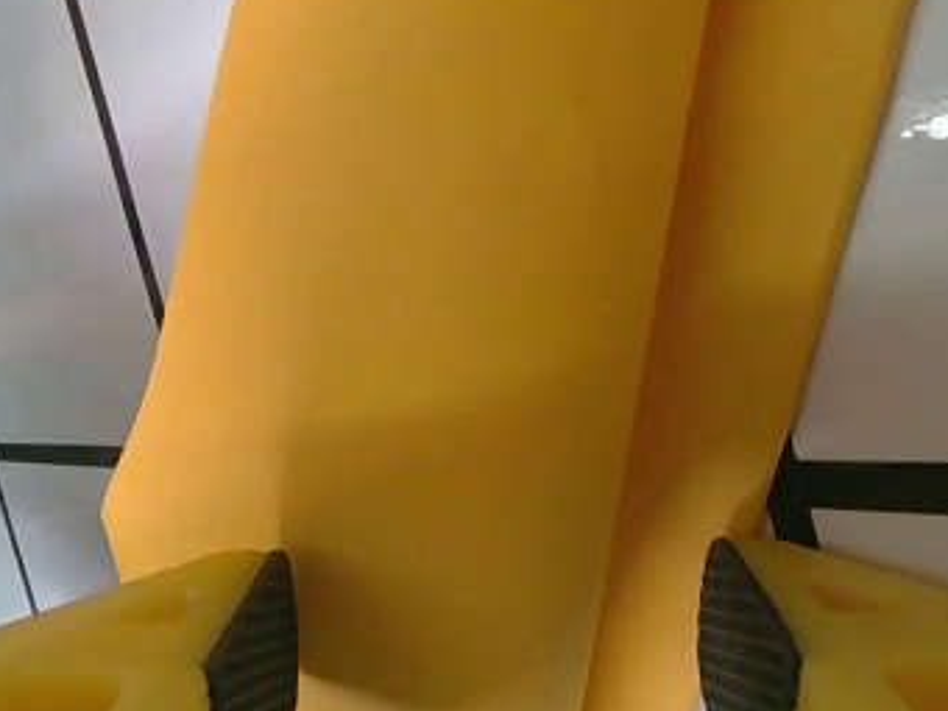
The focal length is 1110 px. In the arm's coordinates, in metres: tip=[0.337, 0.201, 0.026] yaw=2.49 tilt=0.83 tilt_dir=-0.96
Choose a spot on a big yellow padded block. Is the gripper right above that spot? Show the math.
Big yellow padded block: at (394, 391)
Spot straight below the gripper: (500, 602)
Gap right in the image ≈ -0.006 m
Gap up in the image ≈ 0.019 m
Image right, in the arm's axes = (cos(yaw), sin(yaw)) = (cos(2.49), sin(2.49)) = (-0.795, 0.606)
Image up, in the arm's axes = (-sin(yaw), cos(yaw)) = (-0.606, -0.795)
Move = gap right · image right + gap up · image up = -0.006 · (-0.795, 0.606) + 0.019 · (-0.606, -0.795) = (-0.007, -0.019) m
New position = tip + move = (0.337, 0.201) + (-0.007, -0.019) = (0.330, 0.182) m
Distance to move = √((-0.007)² + (-0.019)²) = 0.02025 m
Lined up (within 0.02 m)? 0.02025 ≥ 0.02, so no
